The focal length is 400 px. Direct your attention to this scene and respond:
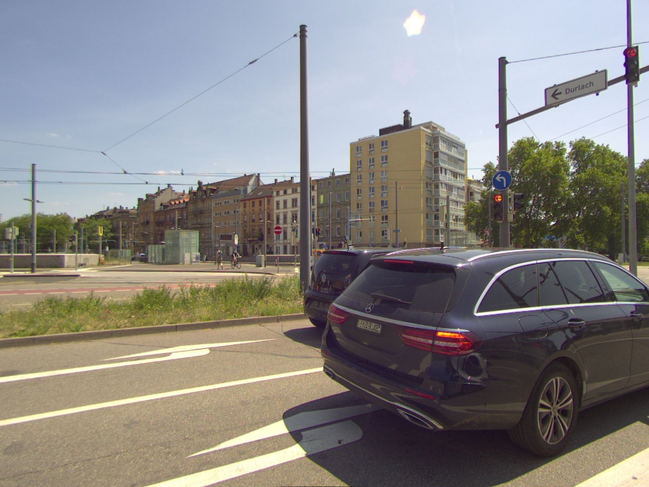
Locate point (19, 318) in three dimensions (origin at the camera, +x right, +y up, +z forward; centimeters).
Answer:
(-550, -131, 715)

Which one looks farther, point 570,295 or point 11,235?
point 11,235

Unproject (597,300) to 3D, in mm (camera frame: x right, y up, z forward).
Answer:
(2313, -468, 3406)

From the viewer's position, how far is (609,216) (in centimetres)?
6560

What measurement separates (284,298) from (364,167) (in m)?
69.8

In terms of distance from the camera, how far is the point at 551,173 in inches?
2340

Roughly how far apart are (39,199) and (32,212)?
117cm

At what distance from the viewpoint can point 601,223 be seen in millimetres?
62224

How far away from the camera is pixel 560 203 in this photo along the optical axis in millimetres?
63364

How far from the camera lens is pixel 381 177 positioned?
75445 mm

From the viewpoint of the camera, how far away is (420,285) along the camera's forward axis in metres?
3.05

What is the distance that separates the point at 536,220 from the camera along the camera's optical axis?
7604cm

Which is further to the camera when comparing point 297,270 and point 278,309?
point 297,270

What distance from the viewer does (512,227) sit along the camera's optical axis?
218ft

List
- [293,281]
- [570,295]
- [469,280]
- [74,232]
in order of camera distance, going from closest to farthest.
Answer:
1. [469,280]
2. [570,295]
3. [293,281]
4. [74,232]

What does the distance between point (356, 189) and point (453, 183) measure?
61.9ft

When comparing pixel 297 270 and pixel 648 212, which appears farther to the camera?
pixel 648 212

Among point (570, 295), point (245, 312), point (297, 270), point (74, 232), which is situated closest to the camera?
point (570, 295)

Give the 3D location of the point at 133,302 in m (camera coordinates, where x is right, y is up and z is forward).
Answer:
(-4.06, -1.19, 8.43)

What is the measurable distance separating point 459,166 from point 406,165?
49.5ft

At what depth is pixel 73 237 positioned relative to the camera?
36575 millimetres

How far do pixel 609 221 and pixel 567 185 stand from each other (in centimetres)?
955

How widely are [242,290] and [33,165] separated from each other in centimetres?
2667
